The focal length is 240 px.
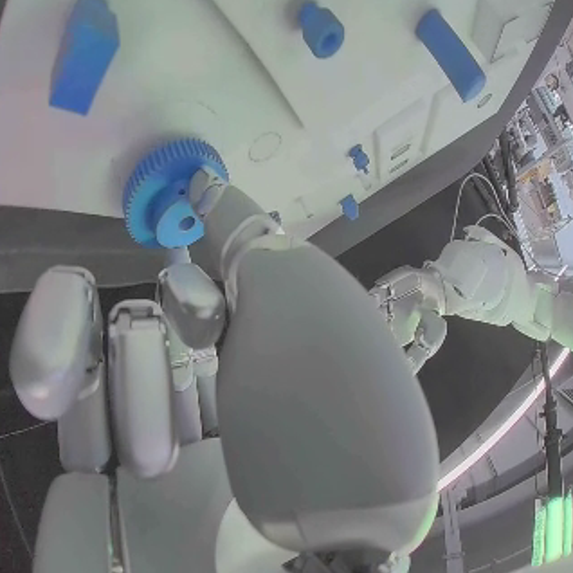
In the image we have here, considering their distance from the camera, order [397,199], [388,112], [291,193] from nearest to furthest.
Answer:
[388,112] < [291,193] < [397,199]

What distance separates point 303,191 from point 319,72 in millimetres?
143

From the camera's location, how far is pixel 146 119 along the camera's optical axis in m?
0.088

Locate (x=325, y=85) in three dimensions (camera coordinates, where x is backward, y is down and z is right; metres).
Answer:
(-0.108, -0.081, 0.023)

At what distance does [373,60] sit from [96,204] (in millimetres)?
168

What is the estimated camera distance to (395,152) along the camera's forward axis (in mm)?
234

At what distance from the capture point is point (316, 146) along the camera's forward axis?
0.180 metres

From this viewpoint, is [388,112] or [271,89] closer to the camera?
[271,89]

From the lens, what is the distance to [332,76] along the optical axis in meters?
0.104

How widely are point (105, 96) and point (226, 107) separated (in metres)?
0.059

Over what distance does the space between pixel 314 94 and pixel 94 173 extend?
0.118 m

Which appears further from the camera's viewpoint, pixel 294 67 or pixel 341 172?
pixel 341 172

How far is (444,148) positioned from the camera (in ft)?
1.030

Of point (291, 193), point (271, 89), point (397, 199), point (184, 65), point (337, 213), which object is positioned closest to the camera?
point (184, 65)

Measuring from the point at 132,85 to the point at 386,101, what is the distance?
17.2 cm

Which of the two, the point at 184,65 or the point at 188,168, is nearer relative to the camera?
the point at 184,65

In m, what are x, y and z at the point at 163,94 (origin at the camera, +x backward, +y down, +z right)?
(-0.083, -0.067, -0.050)

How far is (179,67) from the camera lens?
0.251 feet

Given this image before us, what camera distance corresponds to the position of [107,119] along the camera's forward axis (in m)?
0.075

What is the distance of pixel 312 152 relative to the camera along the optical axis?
18.5 cm

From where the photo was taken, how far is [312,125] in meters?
0.135

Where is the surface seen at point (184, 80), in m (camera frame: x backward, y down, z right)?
(-0.083, -0.071, -0.040)

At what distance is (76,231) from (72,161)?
0.068 meters
